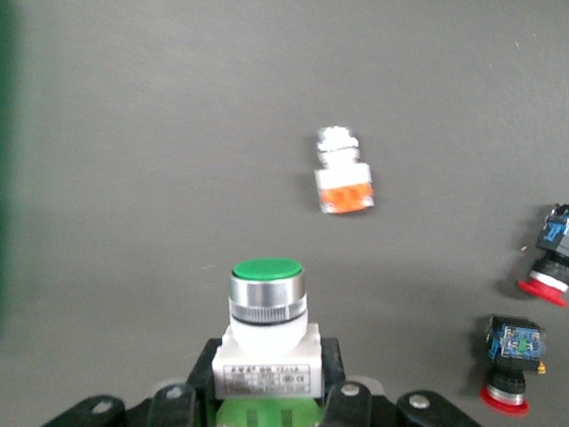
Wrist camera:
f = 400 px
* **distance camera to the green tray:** Not visible
* **green cap in frame:** Yes
* **the spot at pixel [273, 163] depth (from camera):** 33 cm
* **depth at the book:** Not found
* **estimated depth of the spot at pixel [395, 279]:** 34 cm
